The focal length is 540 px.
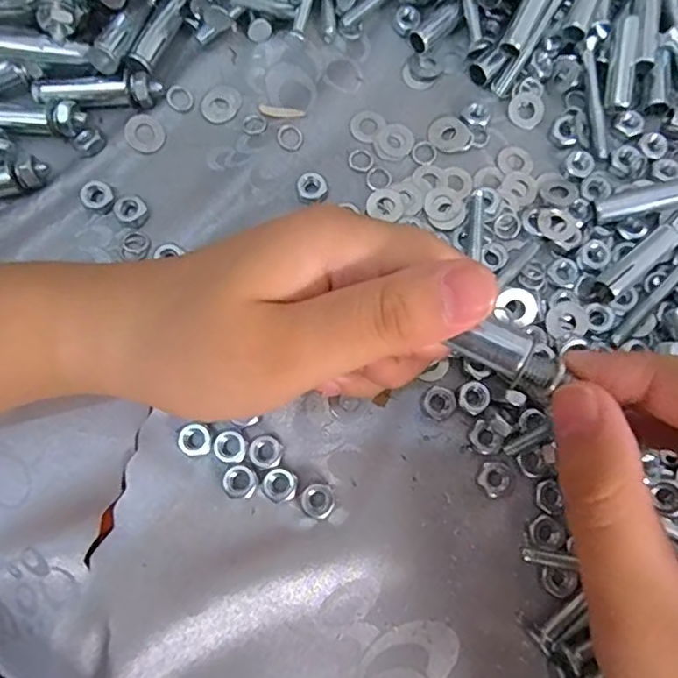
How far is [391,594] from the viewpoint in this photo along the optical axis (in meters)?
0.206

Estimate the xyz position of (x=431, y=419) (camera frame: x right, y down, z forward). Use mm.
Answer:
(38, 33, 221)

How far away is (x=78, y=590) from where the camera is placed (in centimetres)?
20.2

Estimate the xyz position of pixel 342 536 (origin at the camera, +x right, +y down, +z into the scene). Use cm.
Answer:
(0.2, 7.6, 20.9)

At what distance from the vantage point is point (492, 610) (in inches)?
8.07

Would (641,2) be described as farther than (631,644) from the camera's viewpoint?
Yes

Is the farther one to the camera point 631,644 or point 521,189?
point 521,189

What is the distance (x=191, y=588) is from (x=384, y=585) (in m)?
0.072

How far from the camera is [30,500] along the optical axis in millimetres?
210

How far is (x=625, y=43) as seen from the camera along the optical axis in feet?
0.792

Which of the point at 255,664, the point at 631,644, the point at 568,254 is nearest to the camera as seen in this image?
the point at 631,644

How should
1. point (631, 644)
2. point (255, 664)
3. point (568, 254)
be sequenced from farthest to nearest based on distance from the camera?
1. point (568, 254)
2. point (255, 664)
3. point (631, 644)

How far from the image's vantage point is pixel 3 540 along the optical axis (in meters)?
0.206

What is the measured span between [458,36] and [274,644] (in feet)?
0.911

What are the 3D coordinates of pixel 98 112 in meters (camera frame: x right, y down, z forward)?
(-0.110, -0.104, 0.249)

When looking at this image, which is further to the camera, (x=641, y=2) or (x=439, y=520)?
(x=641, y=2)

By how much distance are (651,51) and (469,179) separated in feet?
0.332

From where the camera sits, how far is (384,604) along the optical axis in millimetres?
205

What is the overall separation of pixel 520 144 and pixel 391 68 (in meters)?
0.071

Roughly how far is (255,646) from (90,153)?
0.698 ft

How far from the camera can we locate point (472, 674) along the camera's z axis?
199mm

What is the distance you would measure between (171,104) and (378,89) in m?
0.096

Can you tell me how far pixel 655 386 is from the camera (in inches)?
5.01
